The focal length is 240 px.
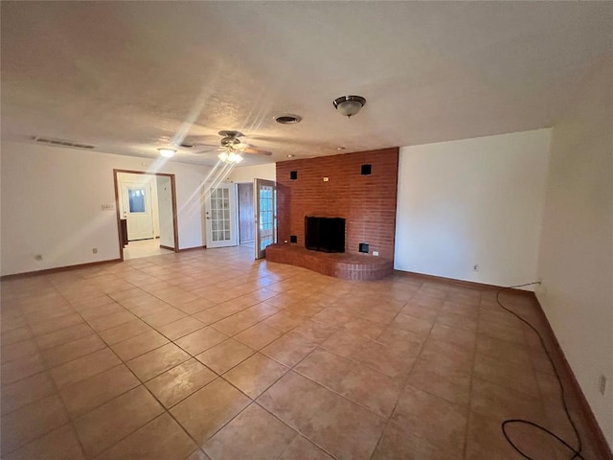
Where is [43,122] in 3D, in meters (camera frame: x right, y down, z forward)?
(-3.39, -1.39, 3.12)

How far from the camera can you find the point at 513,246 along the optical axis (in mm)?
3684

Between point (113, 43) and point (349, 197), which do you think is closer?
point (113, 43)

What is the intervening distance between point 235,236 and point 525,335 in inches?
277

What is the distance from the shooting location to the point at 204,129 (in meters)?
3.38

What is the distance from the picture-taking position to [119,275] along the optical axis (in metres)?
4.60

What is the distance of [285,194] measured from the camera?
629 cm

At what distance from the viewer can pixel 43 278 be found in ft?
14.5

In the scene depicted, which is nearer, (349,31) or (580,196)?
(349,31)

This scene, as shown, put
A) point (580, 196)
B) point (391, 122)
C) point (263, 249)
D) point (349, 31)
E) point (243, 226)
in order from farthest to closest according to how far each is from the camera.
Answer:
point (243, 226), point (263, 249), point (391, 122), point (580, 196), point (349, 31)

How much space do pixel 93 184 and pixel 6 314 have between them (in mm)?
3073

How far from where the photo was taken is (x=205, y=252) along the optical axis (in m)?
6.73

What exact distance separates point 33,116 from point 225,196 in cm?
469

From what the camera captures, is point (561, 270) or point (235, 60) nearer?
point (235, 60)

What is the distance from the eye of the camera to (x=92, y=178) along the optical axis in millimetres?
5121

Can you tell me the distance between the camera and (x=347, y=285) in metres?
4.14

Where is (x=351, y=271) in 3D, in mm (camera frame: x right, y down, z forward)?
(832, 762, 4430)

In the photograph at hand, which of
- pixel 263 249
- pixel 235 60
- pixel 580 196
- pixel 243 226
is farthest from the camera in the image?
pixel 243 226

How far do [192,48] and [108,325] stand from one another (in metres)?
2.95

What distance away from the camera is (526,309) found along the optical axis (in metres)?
3.22

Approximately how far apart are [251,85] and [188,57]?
0.54m

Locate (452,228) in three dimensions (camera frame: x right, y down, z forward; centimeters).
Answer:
(251, -2, 417)

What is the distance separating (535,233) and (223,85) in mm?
4490
